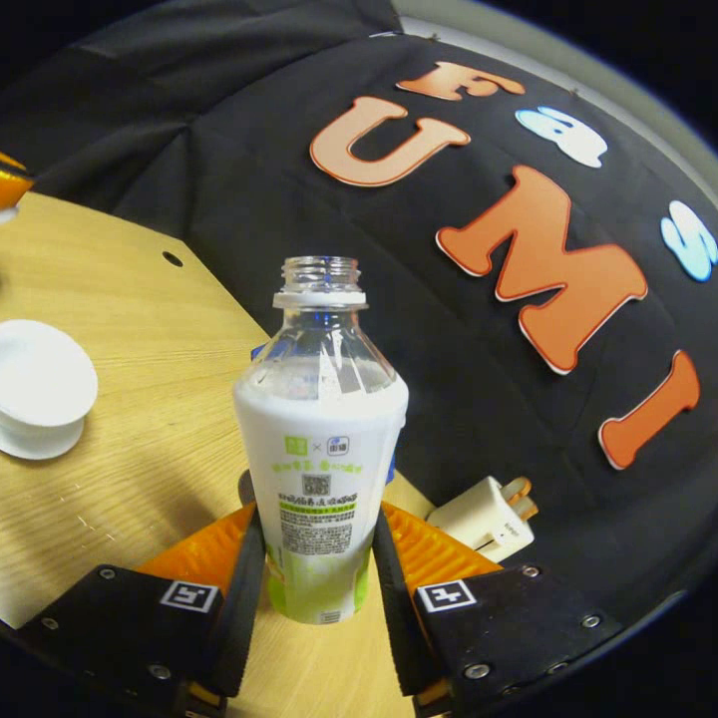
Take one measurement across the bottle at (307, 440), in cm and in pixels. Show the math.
Physical size ≈ 4.9 cm
Endpoints: (246, 452), (403, 423)
Size in the image = √((403 - 246)² + (452 - 423)²) = 160 px
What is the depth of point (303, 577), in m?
0.105
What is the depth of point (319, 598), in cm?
10.8
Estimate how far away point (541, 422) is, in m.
0.428
